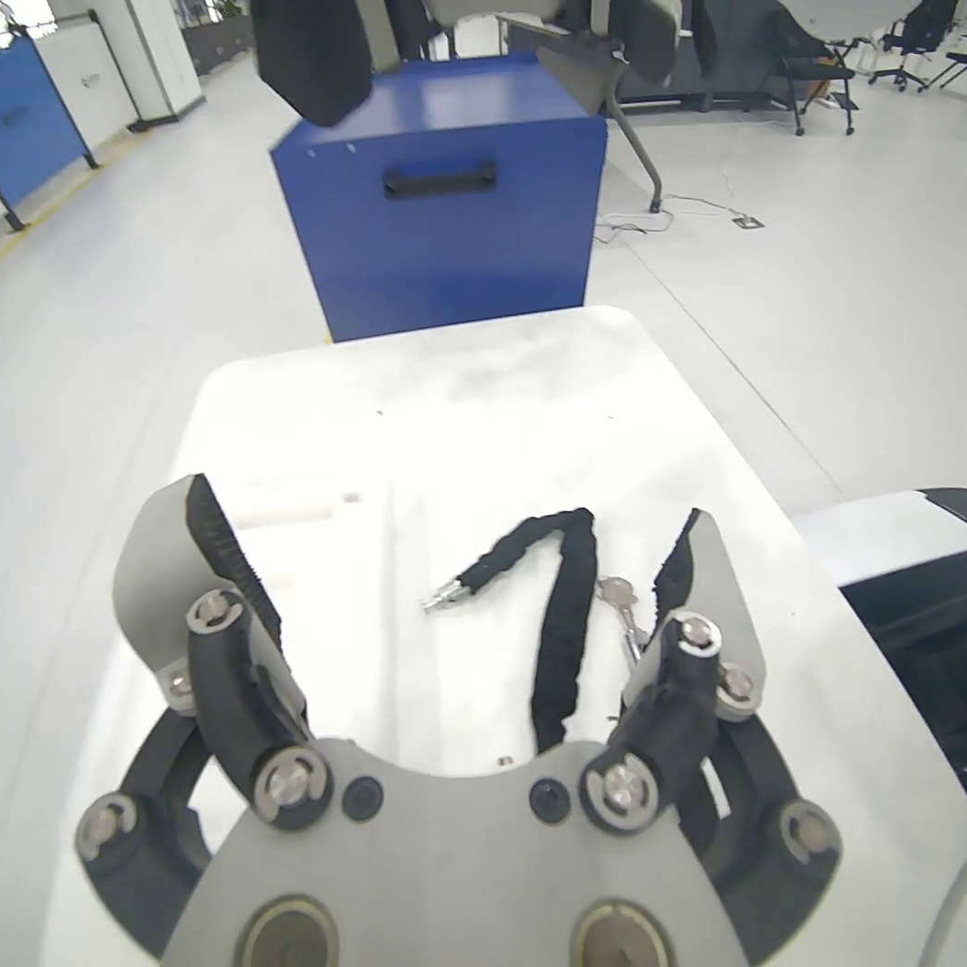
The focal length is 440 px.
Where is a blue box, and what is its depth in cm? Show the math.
Location: (440, 229)
Opposite edges: (290, 215), (603, 168)
Size in the image = sqrt((603 - 290)^2 + (215 - 168)^2) = 317 px
Physical size ≈ 40.2 cm
Depth = focal length * physical size / size in the image = 440 * 40.2 / 317 = 55.8 cm
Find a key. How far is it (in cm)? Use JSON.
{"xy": [619, 592], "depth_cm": 35.3}
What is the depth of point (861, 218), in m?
2.080
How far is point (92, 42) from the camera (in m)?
3.575
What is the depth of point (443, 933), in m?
0.045
